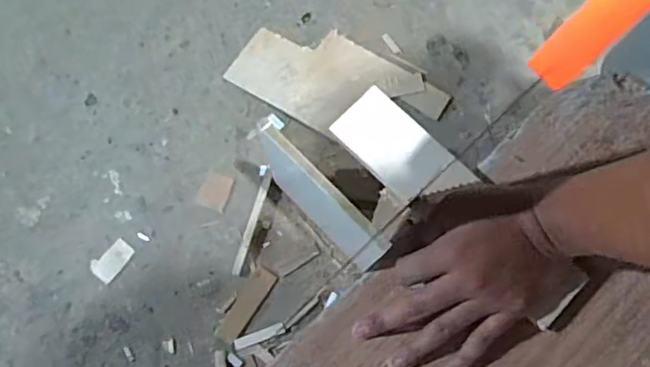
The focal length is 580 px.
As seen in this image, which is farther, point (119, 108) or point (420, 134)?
point (119, 108)

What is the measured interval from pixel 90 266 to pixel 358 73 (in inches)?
28.01

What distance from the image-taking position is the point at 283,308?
1.168 meters

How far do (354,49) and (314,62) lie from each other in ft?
0.326

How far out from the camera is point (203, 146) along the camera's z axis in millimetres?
1266

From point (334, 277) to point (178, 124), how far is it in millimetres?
479

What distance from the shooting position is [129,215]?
1.216 meters

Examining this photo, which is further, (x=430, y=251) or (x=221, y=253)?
(x=221, y=253)

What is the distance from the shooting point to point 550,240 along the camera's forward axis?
1.360ft

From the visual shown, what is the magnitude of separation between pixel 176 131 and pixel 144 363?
19.24 inches

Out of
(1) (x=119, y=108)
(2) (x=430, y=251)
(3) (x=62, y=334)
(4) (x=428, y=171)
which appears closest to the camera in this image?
(2) (x=430, y=251)

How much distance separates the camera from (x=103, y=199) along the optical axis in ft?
4.041

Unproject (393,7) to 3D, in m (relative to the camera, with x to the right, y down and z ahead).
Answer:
(0.161, -0.411, 1.349)

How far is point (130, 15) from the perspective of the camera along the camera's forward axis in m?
1.346

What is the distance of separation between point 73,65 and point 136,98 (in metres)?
0.164

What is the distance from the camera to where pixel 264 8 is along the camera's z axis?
4.438ft

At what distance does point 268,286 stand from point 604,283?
0.819 m

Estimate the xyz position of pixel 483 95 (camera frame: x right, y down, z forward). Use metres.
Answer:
(0.357, -0.198, 1.295)

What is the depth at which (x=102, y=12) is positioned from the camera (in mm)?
1341

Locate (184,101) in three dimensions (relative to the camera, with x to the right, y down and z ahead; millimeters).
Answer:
(-314, -182, 1288)

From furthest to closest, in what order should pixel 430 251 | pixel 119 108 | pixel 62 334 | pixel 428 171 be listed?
pixel 119 108 → pixel 62 334 → pixel 428 171 → pixel 430 251

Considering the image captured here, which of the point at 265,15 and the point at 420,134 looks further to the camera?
the point at 265,15

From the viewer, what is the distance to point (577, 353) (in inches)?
17.66
